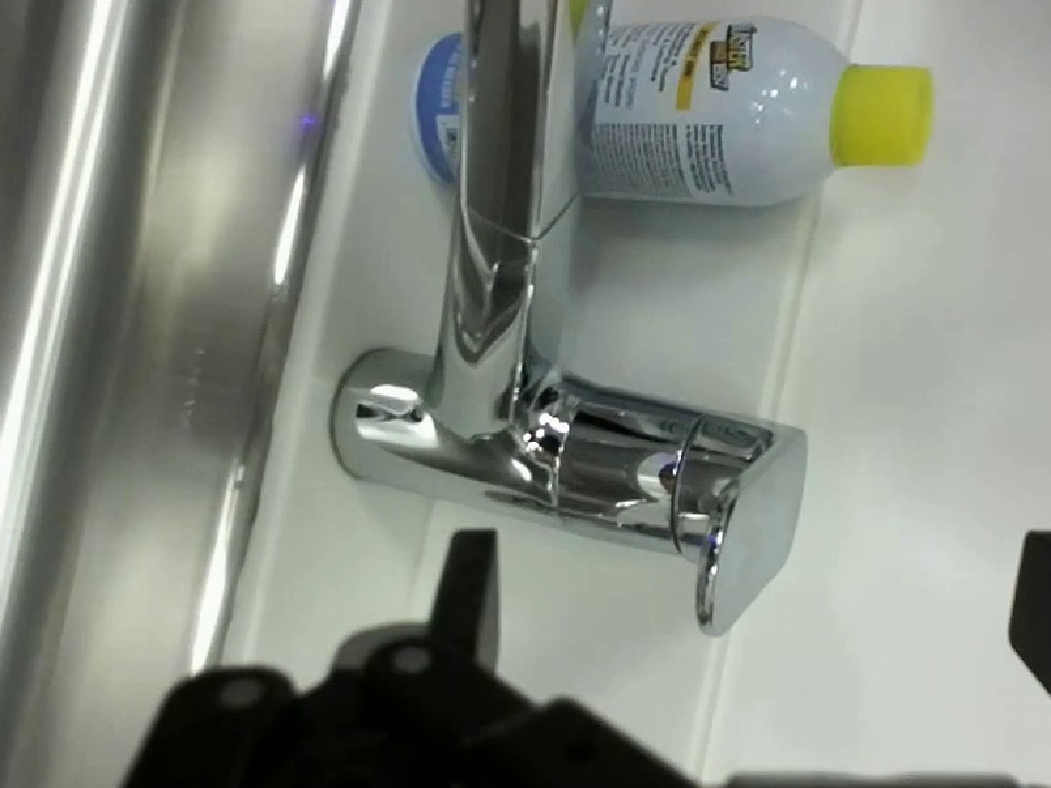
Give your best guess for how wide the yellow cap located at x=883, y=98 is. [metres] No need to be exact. 0.03 m wide.
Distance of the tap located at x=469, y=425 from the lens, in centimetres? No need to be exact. I'd estimate 35 cm.
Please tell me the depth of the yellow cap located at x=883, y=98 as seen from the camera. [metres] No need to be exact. Somewhere near 0.33 m.
